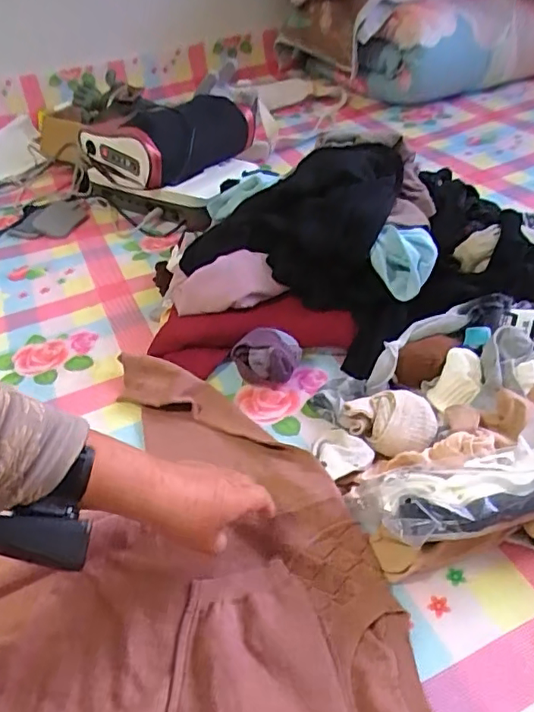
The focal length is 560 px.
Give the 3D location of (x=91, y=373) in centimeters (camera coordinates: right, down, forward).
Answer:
(-24.6, 2.5, 78.5)

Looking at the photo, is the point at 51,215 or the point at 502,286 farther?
the point at 51,215

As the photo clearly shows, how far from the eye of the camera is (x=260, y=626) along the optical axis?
1.582ft

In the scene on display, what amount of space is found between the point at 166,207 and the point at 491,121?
78.8 cm

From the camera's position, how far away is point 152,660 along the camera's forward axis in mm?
481

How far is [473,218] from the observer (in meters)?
0.843

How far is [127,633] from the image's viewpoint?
0.499m

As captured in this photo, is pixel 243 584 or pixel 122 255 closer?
pixel 243 584

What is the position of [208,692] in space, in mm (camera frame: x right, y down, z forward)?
(-47, 267, 445)

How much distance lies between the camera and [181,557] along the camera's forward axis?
545 mm

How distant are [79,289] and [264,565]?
0.625m

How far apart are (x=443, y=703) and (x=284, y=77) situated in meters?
1.667

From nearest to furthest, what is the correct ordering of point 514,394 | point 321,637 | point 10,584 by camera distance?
point 321,637 → point 10,584 → point 514,394

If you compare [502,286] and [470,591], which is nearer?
[470,591]

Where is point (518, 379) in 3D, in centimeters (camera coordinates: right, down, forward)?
(27.9, 2.6, 62.1)

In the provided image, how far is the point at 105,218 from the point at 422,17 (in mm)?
880

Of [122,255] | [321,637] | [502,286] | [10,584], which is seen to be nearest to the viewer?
[321,637]

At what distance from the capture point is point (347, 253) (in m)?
0.756

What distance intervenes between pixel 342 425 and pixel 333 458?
5.8cm

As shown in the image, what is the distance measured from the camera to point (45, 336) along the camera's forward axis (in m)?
0.864

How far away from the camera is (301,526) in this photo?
0.537 meters

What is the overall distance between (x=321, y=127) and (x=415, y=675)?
1.081m

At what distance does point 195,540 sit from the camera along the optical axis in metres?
0.457
